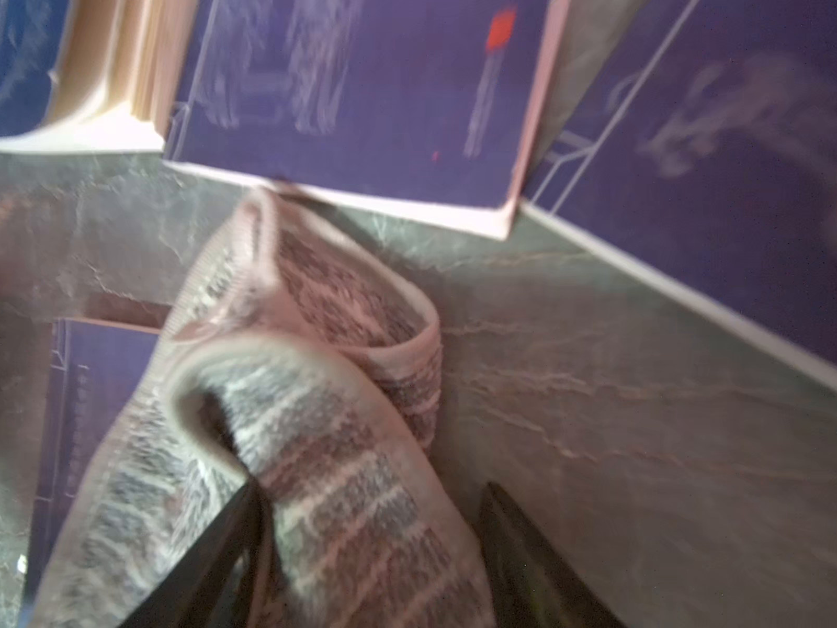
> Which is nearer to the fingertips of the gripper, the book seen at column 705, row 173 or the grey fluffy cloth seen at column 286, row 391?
Closer one's the grey fluffy cloth.
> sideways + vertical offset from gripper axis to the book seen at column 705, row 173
The in-plane displacement from the gripper axis to the book seen at column 705, row 173 amounts to 7.7 cm to the right and 7.8 cm up.
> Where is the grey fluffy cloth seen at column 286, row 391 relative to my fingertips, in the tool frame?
Move the gripper 2.2 cm to the left, 3.0 cm up and 0.9 cm forward.
